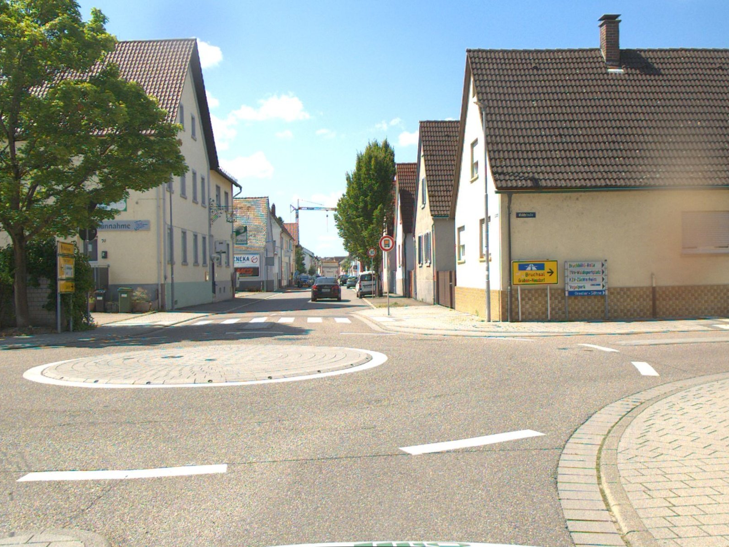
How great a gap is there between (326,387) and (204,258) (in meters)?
35.7

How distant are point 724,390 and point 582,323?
11.7 metres

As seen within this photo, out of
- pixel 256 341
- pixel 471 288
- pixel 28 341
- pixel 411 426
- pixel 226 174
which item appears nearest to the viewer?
pixel 411 426

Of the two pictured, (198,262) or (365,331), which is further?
(198,262)

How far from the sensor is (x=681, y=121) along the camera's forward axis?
24021mm

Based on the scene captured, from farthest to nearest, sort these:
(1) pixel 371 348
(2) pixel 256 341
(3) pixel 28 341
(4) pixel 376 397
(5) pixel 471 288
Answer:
(5) pixel 471 288 → (3) pixel 28 341 → (2) pixel 256 341 → (1) pixel 371 348 → (4) pixel 376 397

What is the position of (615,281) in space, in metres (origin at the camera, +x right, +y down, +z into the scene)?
(7.62, 0.23, 22.22)

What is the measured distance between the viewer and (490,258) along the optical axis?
23477 mm

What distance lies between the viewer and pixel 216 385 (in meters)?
9.97

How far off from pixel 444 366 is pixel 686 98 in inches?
698

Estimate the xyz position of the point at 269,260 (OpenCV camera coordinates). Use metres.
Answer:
(-9.37, -1.19, 72.29)

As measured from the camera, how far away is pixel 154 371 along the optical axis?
11.1m

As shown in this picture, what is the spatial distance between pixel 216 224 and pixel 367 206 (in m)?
9.98

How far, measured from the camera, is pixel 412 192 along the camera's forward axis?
5075cm

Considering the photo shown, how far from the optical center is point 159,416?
317 inches

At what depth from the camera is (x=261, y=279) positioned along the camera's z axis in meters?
73.0

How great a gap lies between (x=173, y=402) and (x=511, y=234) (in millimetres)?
15010

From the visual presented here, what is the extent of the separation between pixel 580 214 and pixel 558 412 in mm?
15203

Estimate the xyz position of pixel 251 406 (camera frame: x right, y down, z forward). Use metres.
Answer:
(-1.30, 1.45, 8.45)

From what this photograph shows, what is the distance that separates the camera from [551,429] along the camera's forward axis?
23.5 feet

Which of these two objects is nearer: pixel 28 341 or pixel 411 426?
pixel 411 426

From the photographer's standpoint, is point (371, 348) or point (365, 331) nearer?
point (371, 348)

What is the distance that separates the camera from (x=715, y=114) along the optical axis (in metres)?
24.2
